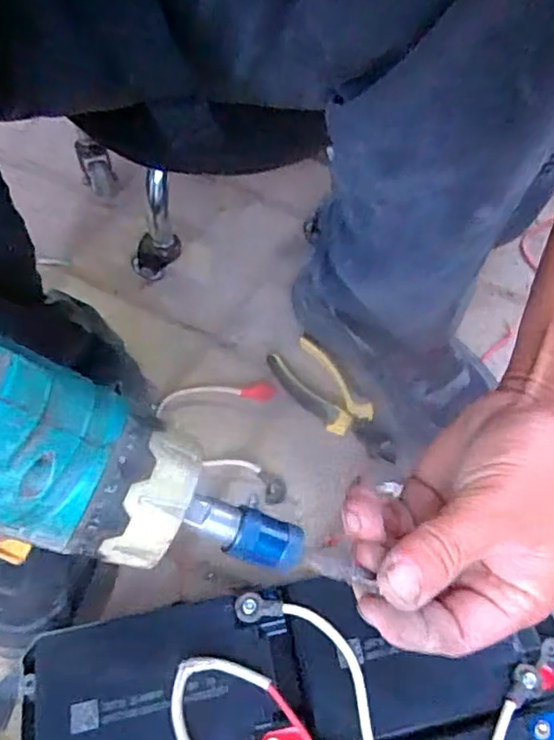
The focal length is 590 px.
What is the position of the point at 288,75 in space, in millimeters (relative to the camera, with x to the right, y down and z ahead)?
(7, -170, 357)

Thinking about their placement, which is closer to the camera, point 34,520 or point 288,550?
point 34,520

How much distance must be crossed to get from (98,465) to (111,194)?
1.973 feet

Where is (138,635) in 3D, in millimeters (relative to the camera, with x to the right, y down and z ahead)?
(-83, 160, 347)

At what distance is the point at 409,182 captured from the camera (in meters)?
0.276

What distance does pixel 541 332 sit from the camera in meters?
0.267

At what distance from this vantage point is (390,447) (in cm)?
51.1

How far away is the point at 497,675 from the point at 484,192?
27.4 centimetres

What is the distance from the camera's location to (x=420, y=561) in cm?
20.7

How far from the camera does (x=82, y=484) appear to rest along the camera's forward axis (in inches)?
6.31

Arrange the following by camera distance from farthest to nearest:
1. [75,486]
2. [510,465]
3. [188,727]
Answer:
[188,727], [510,465], [75,486]

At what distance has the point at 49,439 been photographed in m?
0.159

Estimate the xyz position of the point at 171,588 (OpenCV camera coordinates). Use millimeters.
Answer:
(-84, 175, 461)

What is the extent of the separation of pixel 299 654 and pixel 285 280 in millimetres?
400

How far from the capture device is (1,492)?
0.155m

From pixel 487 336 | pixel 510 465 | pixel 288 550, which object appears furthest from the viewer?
pixel 487 336

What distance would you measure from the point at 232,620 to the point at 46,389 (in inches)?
9.47

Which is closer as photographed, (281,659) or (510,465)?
(510,465)

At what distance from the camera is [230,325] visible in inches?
24.24

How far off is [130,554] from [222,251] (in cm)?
53.6

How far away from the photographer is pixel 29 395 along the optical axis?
0.159 meters

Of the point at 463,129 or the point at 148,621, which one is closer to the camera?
the point at 463,129
